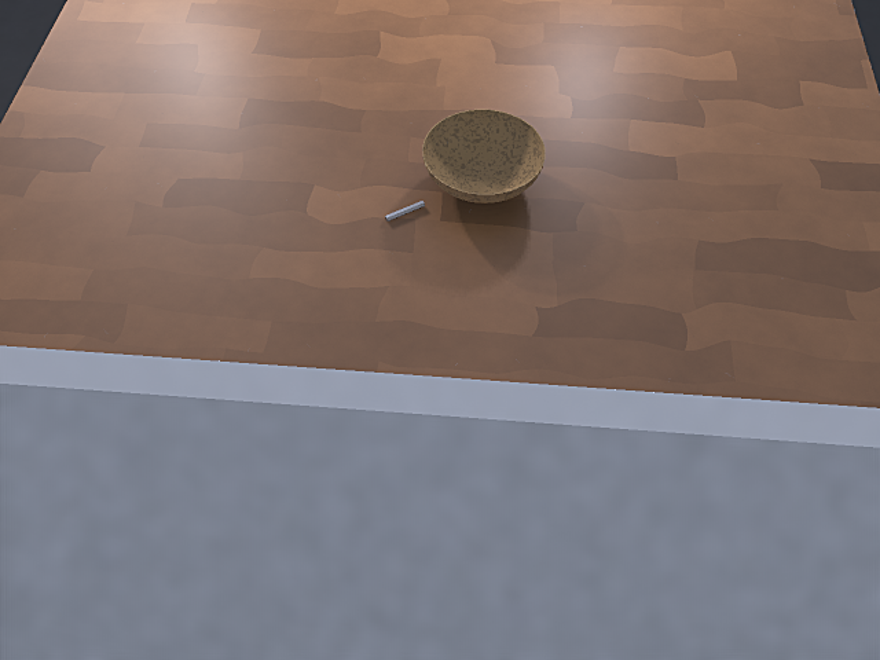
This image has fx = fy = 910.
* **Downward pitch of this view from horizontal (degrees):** 54
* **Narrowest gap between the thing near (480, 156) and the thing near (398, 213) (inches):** 1.0
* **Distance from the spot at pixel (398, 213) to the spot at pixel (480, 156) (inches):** 5.3
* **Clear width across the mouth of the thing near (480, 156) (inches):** 5.4
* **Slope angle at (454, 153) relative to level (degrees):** 34
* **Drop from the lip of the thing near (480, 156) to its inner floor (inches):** 1.7
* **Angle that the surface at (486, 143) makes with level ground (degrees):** 35
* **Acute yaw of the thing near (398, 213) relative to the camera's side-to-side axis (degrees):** 30
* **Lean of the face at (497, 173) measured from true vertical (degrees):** 89
